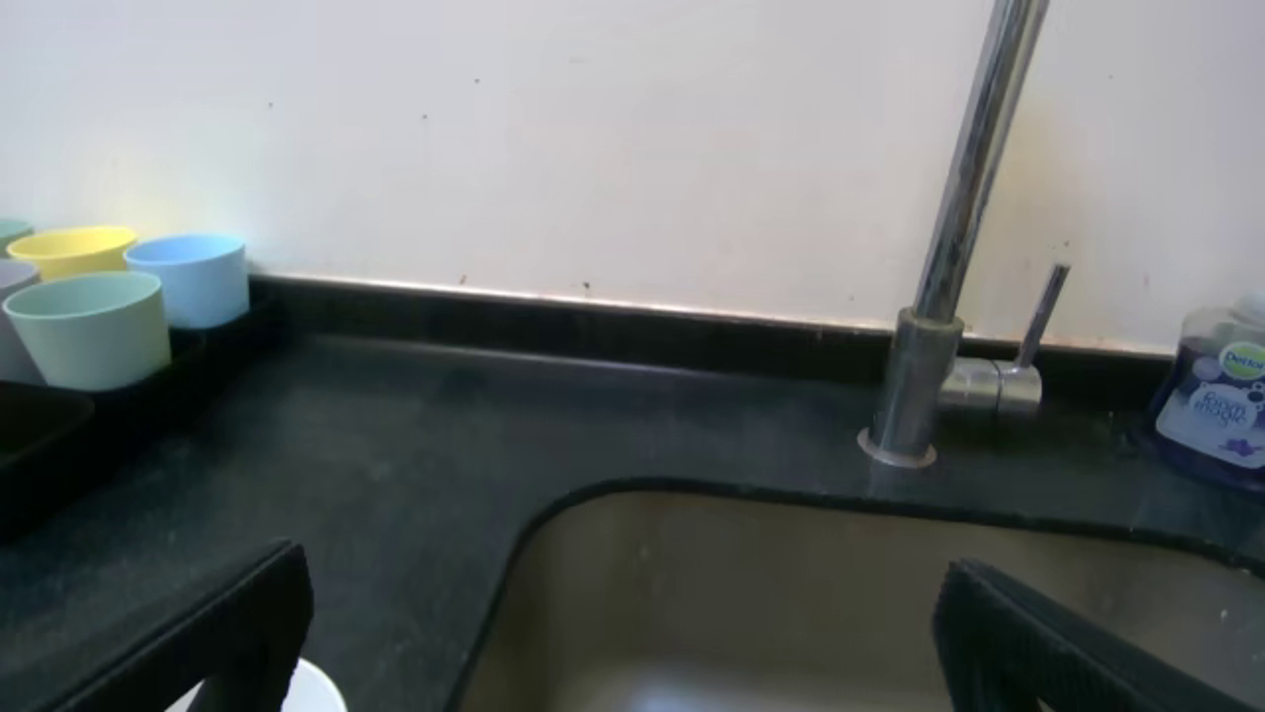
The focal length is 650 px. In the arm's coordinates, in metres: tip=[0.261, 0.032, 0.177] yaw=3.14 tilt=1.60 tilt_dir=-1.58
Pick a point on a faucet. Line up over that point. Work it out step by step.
Faucet: at (949, 258)
Spot straight below the gripper: below the picture
Gap right in the picture ≈ 0.170 m
Gap up in the picture ≈ 0.264 m
Picture right, in the arm's axes = (cos(yaw), sin(yaw)) = (cos(3.14), sin(3.14)) = (-1.000, 0.002)
Picture up, in the arm's axes = (-sin(yaw), cos(yaw)) = (-0.002, -1.000)
Move = gap right × picture right + gap up × picture up = 0.170 × (-1.000, 0.002) + 0.264 × (-0.002, -1.000) = (-0.171, -0.264) m
Target = tip + move = (0.261, 0.032) + (-0.171, -0.264) = (0.090, -0.232) m
Length of the move = √((-0.171)² + (-0.264)²) = 0.315 m
Lined up before moving (within 0.02 m)? 0.315 ≥ 0.02, so no
